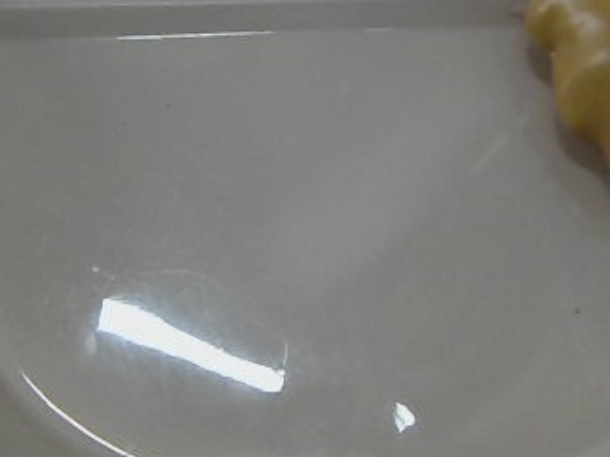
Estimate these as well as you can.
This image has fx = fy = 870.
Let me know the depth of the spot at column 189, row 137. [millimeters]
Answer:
Estimated at 228 mm.
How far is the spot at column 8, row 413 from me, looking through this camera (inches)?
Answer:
Depth: 7.8 in.
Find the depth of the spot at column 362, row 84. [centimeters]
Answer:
It's about 22.9 cm away.
